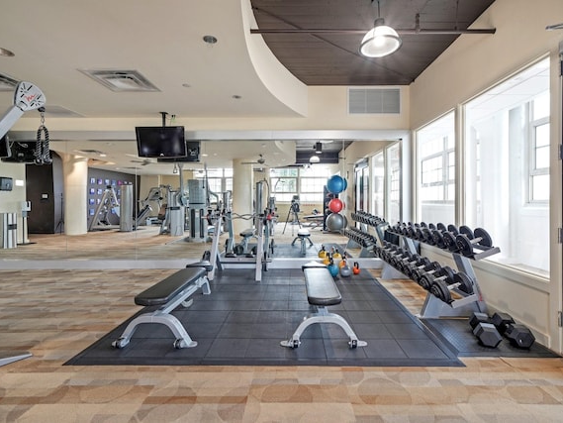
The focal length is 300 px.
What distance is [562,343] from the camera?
7.06 feet

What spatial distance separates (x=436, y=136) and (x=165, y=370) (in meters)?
4.82

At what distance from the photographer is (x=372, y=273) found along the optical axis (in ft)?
15.3

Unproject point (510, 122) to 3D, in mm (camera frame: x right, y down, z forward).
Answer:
(3100, -1206, 3905)

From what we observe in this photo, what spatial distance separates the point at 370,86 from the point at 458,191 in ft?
7.94

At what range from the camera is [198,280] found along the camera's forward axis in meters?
3.29

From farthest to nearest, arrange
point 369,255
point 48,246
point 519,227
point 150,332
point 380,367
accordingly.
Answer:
point 48,246 → point 369,255 → point 519,227 → point 150,332 → point 380,367

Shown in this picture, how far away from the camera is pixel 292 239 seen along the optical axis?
6.69m

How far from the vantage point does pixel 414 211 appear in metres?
4.76

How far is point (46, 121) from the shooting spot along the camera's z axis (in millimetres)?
5176

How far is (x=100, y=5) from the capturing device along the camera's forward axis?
89.5 inches

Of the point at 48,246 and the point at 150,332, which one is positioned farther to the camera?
the point at 48,246

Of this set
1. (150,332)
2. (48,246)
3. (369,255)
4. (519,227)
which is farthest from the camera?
(48,246)

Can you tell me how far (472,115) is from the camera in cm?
360

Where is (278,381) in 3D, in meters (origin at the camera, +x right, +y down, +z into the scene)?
(-0.02, 1.10, 1.92)

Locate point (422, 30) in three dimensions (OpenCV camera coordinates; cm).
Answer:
(142, -182, 293)

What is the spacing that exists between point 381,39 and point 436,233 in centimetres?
180

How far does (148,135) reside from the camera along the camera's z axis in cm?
476

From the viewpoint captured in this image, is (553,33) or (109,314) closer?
(553,33)

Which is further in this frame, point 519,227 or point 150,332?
point 519,227

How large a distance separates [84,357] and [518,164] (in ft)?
16.8

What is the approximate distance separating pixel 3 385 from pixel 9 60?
10.1 ft

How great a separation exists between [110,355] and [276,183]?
4.15m
